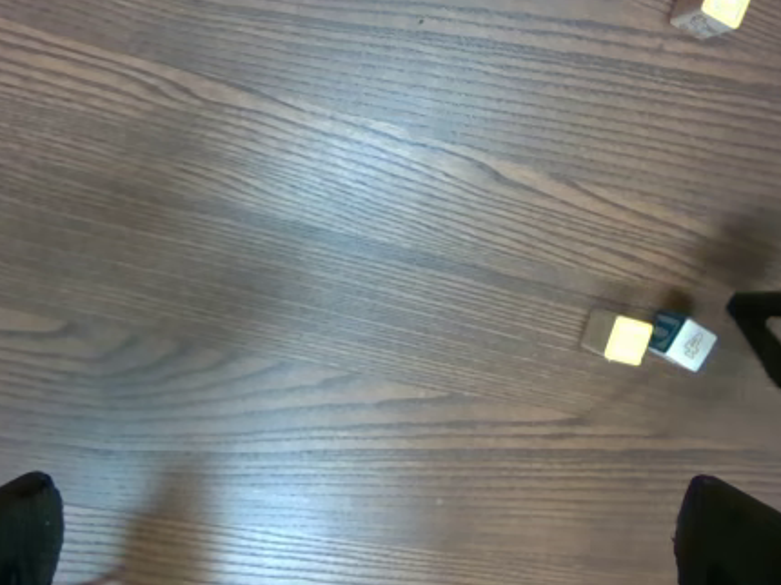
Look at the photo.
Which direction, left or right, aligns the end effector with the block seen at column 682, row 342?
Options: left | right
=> right
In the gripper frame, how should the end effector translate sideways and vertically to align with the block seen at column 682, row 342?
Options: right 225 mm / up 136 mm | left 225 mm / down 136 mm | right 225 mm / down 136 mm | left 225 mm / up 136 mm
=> right 225 mm / down 136 mm
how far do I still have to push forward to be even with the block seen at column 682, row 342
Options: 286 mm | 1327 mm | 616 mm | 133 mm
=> 286 mm
